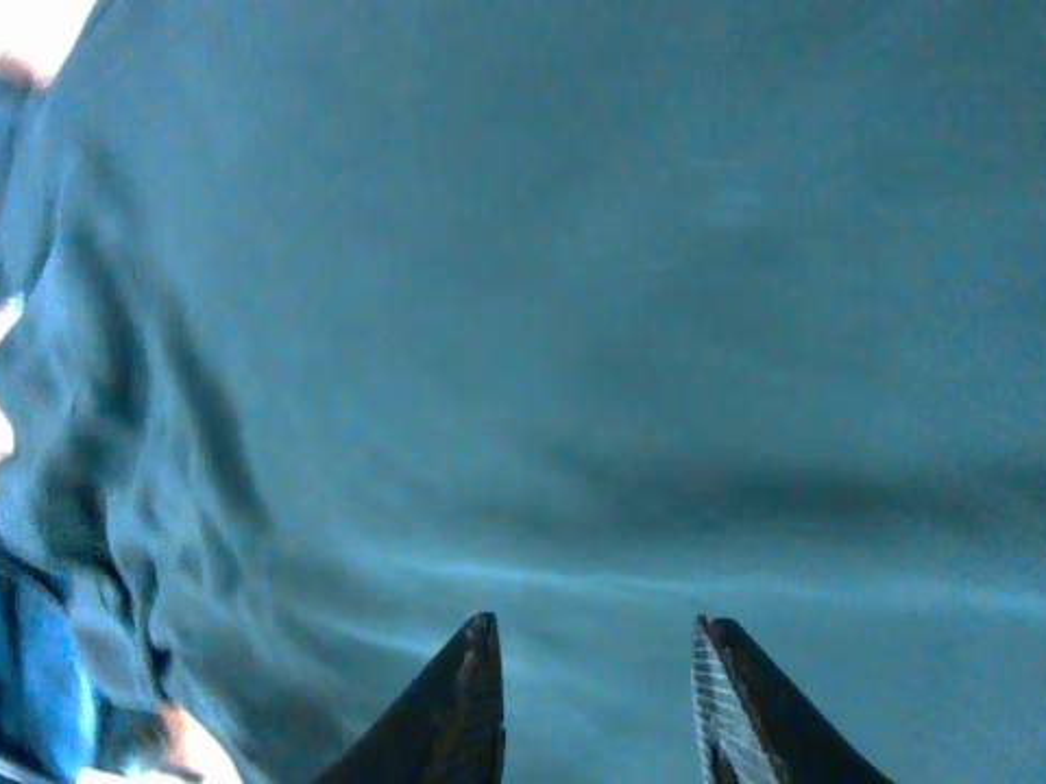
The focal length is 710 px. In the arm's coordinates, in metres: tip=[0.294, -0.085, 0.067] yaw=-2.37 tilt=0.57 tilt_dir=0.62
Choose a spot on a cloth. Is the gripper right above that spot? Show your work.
Cloth: at (593, 319)
Where the gripper would land: (810, 442)
Offset right in the picture ≈ -0.060 m
Offset up in the picture ≈ 0.020 m
Picture right, in the arm's axes = (cos(yaw), sin(yaw)) = (cos(-2.37), sin(-2.37)) = (-0.717, -0.697)
Picture up, in the arm's axes = (-sin(yaw), cos(yaw)) = (0.697, -0.717)
Move = offset right × picture right + offset up × picture up = -0.060 × (-0.717, -0.697) + 0.020 × (0.697, -0.717) = (0.057, 0.027) m
Target = tip + move = (0.294, -0.085) + (0.057, 0.027) = (0.351, -0.058) m
Distance to move = √(0.057² + 0.027²) = 0.063 m
Lined up (within 0.02 m)? 0.063 ≥ 0.02, so no
